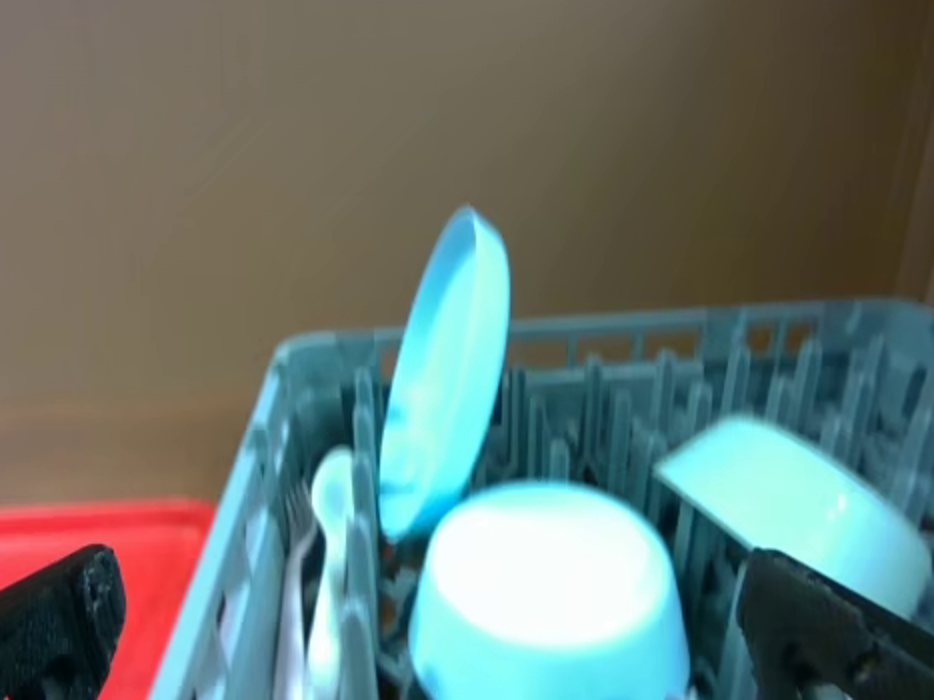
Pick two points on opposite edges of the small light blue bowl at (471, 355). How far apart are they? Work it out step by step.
Physical span ≈ 16.0 cm
Edges: (413, 535), (481, 216)
Span in the image = √((481 - 413)² + (535 - 216)²) = 326 px
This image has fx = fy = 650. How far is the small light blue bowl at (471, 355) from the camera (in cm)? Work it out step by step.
Depth = focal length · physical span / span in the image = 650 · 16.0 / 326 = 31.9 cm
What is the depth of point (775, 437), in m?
0.284
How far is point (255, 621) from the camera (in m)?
0.289
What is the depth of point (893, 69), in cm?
57.4
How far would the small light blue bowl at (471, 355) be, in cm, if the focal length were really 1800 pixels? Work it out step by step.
Depth = focal length · physical span / span in the image = 1800 · 16.0 / 326 = 88.3 cm
